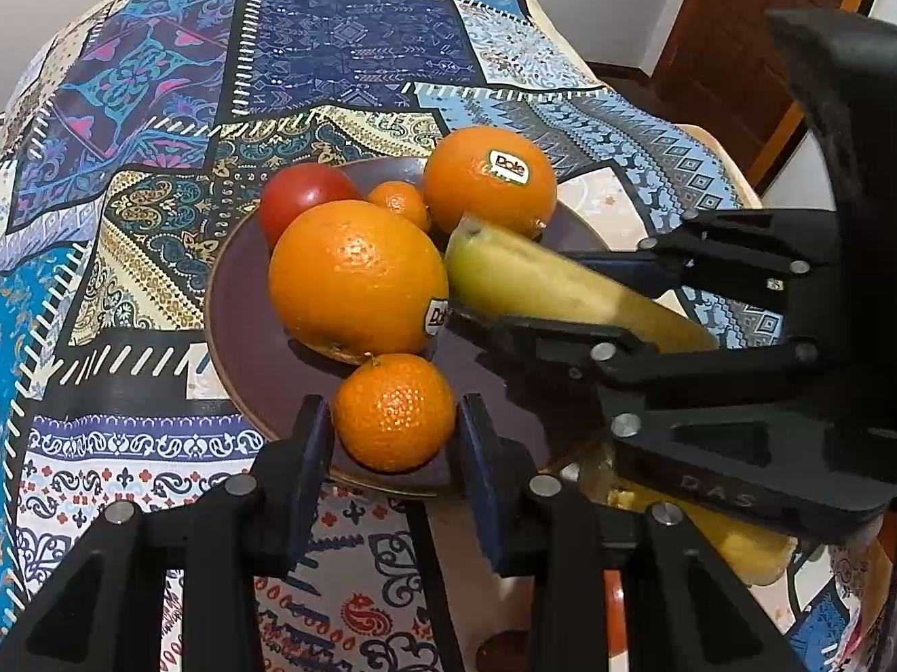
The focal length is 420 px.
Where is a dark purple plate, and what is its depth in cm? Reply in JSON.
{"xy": [238, 297], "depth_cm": 16.9}
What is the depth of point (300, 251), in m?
0.127
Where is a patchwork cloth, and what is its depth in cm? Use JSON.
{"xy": [123, 100], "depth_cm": 26.5}
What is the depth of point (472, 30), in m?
0.341
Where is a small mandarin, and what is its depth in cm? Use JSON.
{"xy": [393, 411], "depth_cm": 11.0}
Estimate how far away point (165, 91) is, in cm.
26.1
